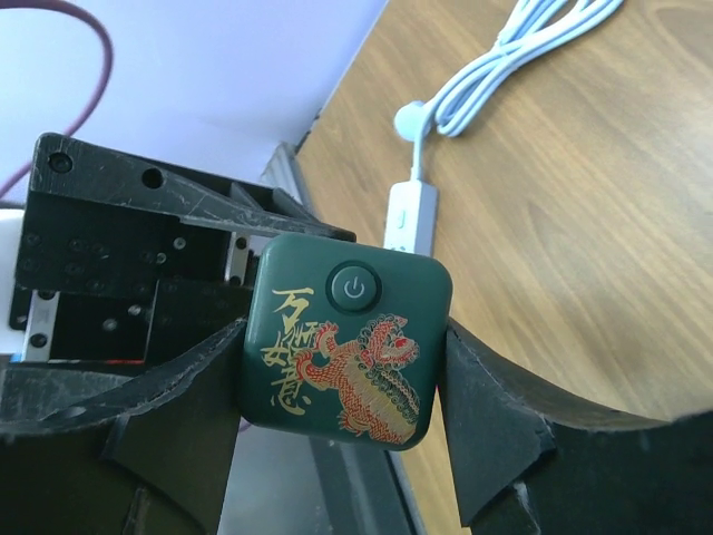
Operator: If I'm looking through this camera, how far away is the surface at (x=499, y=263)?
Robot: Looks like 14.6 inches.
Operator: What's the distance to the surface at (x=237, y=117) from the camera position?
Robot: Approximately 26.6 inches.
Operator: More than 5 inches between the camera and the surface at (x=81, y=194)?
Robot: yes
Operator: What's the range from the camera to the surface at (x=97, y=444)?
Robot: The depth is 2.4 inches.
Operator: Estimate the distance from the camera to the surface at (x=361, y=66).
Robot: Maybe 22.6 inches.
Operator: Tell me how far it is between the surface at (x=225, y=21) and the surface at (x=361, y=66).
Robot: approx 7.2 inches
